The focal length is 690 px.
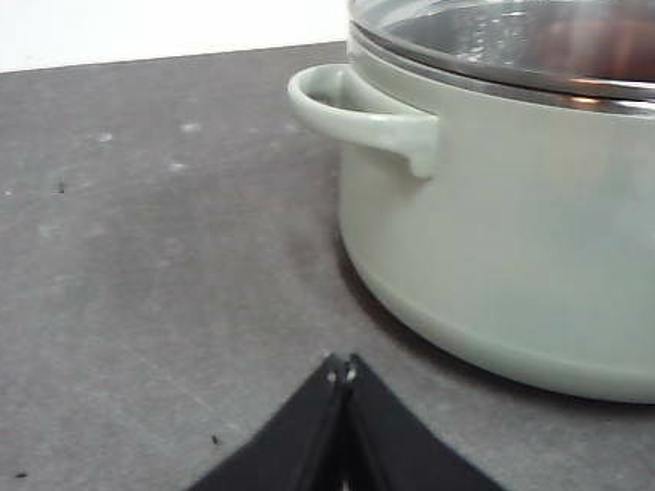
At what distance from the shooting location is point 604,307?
9.36 inches

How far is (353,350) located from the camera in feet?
1.04

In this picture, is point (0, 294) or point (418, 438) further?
point (0, 294)

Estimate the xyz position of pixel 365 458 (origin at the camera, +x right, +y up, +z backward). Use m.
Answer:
(0.005, -0.030, -0.098)

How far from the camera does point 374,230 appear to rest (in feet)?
0.97

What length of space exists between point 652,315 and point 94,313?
254 millimetres

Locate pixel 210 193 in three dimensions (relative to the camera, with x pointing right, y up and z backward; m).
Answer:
(-0.077, 0.034, -0.457)

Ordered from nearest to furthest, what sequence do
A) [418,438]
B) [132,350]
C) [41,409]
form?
[418,438] → [41,409] → [132,350]

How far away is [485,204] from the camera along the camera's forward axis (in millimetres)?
241

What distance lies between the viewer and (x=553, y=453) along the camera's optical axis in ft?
0.87

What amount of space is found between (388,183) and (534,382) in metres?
0.10

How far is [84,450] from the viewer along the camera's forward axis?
0.27 metres

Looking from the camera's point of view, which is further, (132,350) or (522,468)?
(132,350)

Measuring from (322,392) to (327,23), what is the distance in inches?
27.45

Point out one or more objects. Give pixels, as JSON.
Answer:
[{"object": "egg", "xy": [620, 47]}, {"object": "lid", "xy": [484, 17]}]

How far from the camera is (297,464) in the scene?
0.09 metres

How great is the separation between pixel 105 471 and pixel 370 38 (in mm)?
194

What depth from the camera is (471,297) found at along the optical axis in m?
0.26
